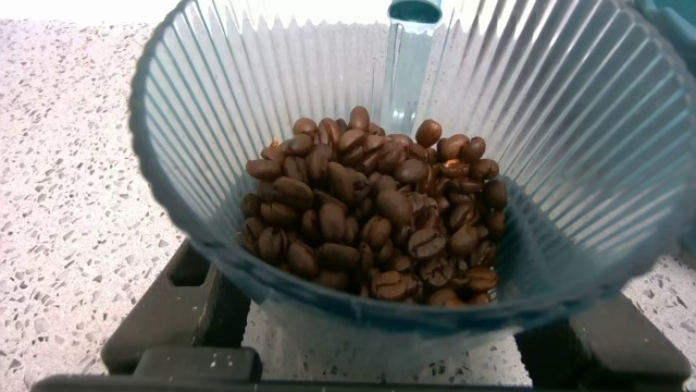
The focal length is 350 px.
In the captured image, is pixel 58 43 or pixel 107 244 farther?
pixel 58 43

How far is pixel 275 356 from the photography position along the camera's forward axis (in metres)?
0.13

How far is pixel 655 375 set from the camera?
0.203 feet

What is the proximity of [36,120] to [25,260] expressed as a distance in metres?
0.10

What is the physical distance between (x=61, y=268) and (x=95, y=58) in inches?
6.11

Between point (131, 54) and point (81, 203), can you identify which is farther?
point (131, 54)

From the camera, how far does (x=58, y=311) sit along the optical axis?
14.0 cm

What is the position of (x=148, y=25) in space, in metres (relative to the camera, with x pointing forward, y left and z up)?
(0.254, 0.141, 0.124)

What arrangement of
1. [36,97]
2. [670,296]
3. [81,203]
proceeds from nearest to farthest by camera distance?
[670,296], [81,203], [36,97]

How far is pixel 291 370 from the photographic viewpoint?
12.7 centimetres

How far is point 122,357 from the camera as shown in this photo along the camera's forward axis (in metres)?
0.06

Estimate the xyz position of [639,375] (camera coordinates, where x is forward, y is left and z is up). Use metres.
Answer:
(0.062, -0.053, -0.032)

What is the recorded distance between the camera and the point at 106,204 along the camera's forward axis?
0.17 meters

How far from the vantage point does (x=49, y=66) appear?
22.9cm

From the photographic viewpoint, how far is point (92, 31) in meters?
0.25

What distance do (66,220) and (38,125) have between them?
0.08 meters

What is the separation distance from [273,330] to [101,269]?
81 mm
